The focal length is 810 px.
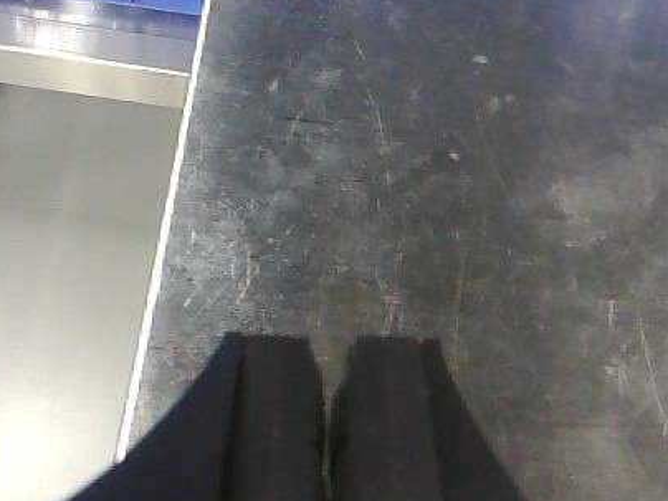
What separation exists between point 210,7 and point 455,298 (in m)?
0.128

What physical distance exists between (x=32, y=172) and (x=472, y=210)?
102.7 centimetres

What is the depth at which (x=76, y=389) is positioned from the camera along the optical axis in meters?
1.044

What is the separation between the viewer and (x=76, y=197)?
1.156 meters

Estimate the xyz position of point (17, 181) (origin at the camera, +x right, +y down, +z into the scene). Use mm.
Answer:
(-448, -99, 1154)

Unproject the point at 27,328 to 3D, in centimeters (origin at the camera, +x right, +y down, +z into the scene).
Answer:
(-39.8, 10.1, 106.8)

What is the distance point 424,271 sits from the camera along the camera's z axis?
24.4 cm

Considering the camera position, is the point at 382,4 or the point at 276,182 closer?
the point at 276,182

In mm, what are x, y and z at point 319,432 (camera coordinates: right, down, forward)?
(-2, 21, 97)

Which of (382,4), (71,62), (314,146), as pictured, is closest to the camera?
(314,146)

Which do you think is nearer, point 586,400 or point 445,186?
point 586,400

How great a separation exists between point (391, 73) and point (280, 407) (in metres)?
0.192

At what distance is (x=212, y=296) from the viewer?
23.2 cm

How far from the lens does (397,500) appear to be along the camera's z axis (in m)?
0.088

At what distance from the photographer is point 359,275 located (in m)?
0.241

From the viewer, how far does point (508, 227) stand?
0.254m

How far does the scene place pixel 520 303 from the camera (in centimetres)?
24.4

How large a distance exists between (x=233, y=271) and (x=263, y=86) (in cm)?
6.6

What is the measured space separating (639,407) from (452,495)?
16.5cm

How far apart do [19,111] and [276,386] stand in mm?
1208

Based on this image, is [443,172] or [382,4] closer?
[443,172]

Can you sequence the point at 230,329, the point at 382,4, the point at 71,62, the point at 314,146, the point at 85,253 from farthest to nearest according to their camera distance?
1. the point at 85,253
2. the point at 71,62
3. the point at 382,4
4. the point at 314,146
5. the point at 230,329

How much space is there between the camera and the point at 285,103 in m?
0.263
